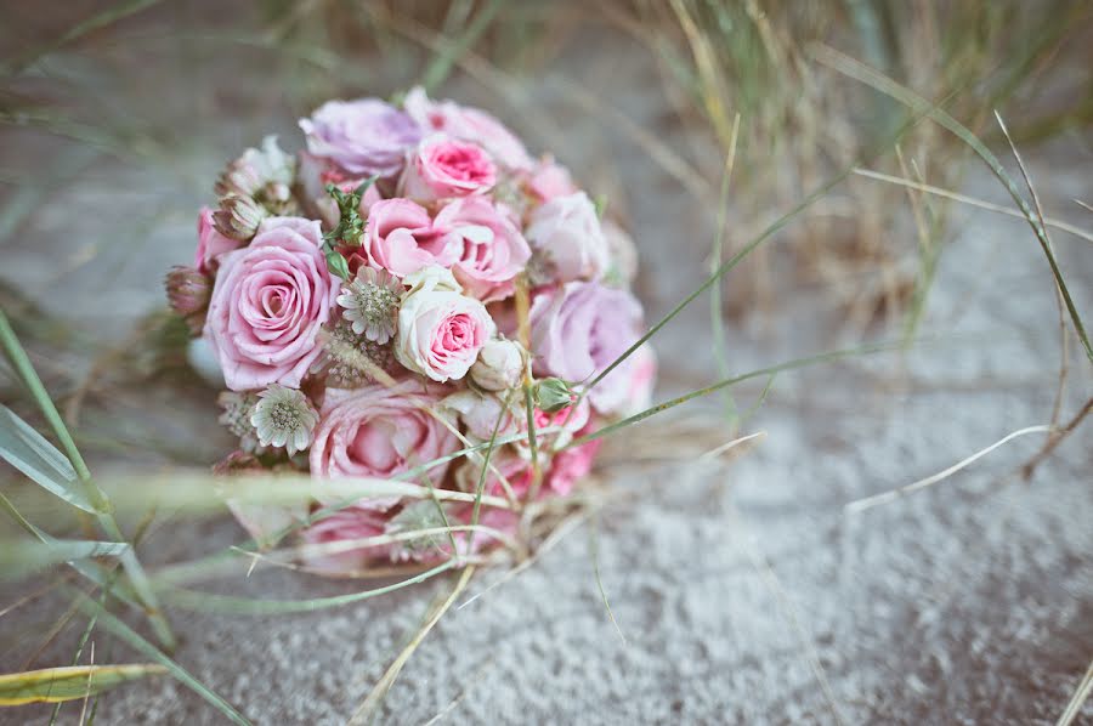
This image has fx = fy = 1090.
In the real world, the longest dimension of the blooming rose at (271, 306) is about 7.5 centimeters.
